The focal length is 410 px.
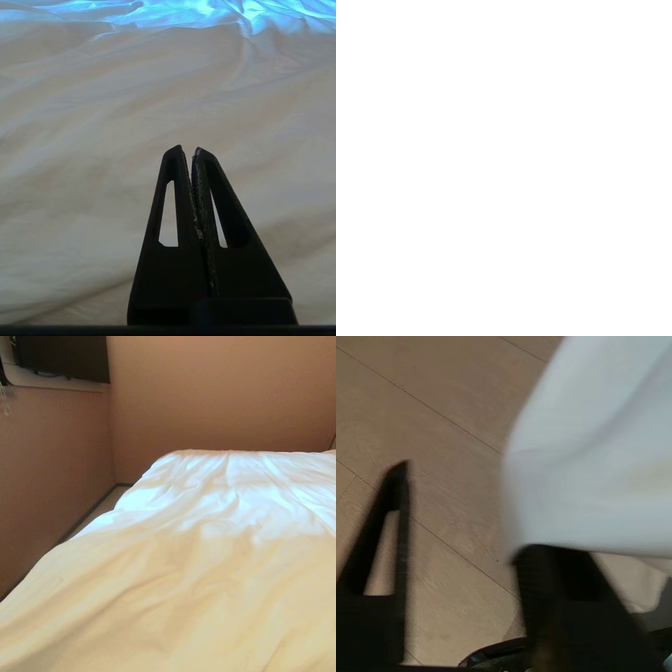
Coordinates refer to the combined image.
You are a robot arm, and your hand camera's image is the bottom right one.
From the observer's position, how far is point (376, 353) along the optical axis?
83.3cm

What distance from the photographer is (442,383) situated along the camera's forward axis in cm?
82.2

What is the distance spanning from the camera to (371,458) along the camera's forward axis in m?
0.81

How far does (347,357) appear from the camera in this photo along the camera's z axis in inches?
32.92

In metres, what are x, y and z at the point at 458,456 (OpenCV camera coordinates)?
(-0.090, -0.094, 0.810)

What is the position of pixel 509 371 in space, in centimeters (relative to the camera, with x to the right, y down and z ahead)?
(1.0, -26.0, 81.5)

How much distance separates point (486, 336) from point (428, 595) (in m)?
0.53

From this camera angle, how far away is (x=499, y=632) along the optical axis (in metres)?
0.78

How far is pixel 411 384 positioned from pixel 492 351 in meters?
0.18

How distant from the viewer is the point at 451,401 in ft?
2.68

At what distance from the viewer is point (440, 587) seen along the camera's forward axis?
792mm

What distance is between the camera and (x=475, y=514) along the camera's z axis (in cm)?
79.9

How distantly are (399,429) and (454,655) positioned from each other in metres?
0.45

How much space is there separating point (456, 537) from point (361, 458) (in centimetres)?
25.5
